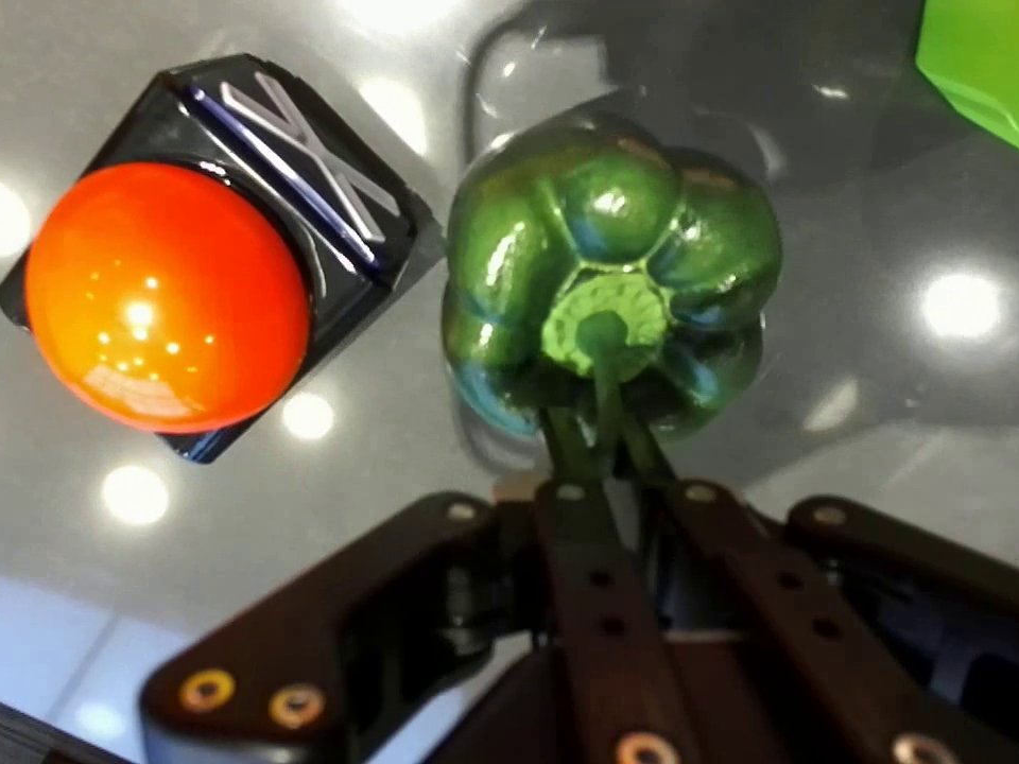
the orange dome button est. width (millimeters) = 87
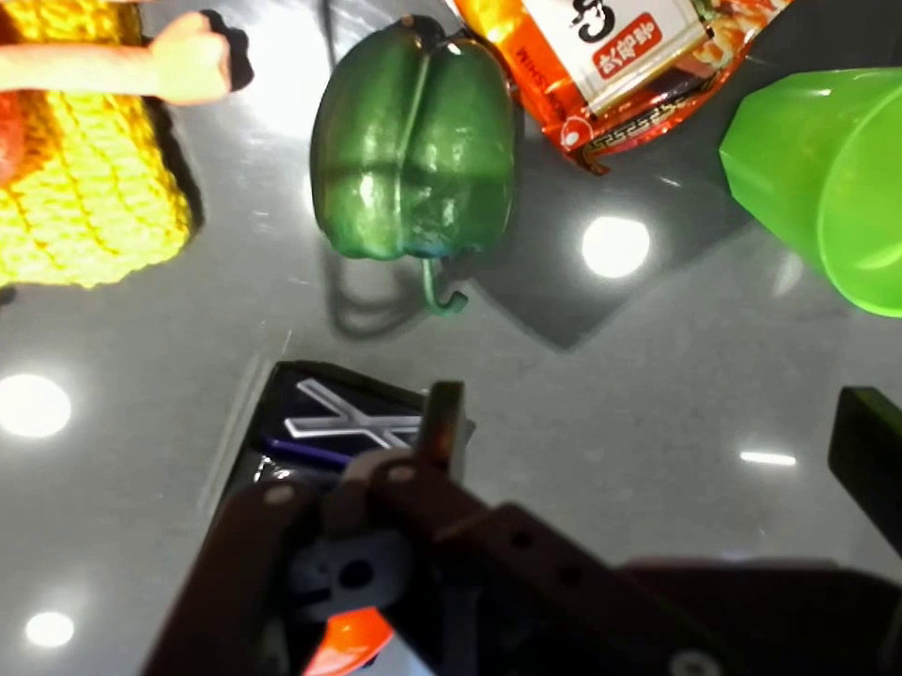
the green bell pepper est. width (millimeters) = 78
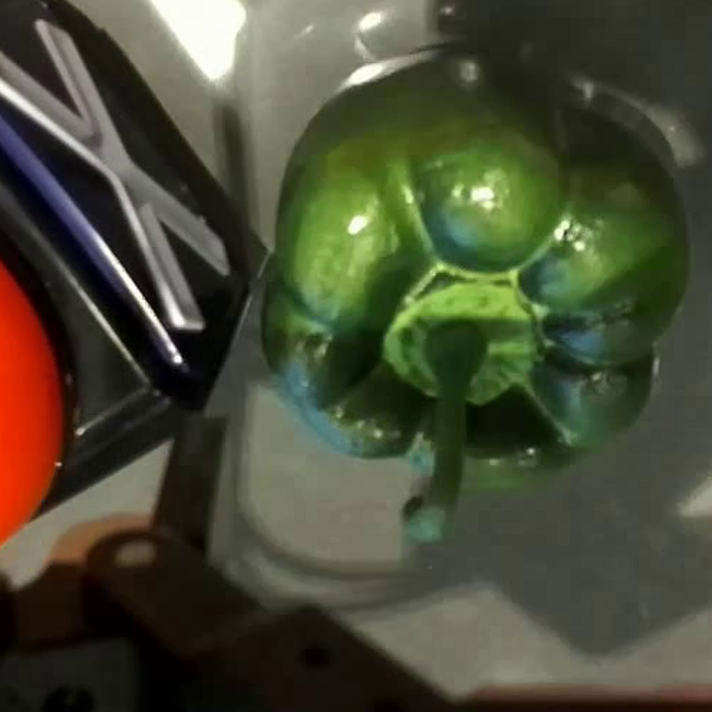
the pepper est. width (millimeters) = 84
